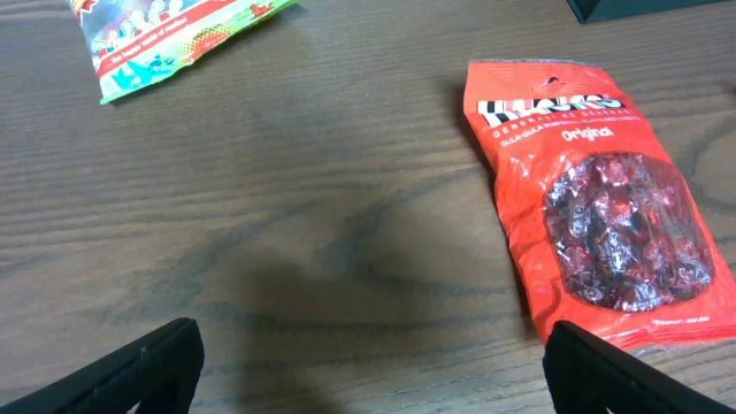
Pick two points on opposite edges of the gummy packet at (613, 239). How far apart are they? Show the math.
Real span: about 15.6 cm
Endpoints: (555, 61), (648, 343)
Span in the image = sqrt((648 - 555)^2 + (343 - 61)^2) = 297 px
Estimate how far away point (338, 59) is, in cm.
25.2
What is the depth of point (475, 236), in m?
0.206
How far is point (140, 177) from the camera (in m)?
0.217
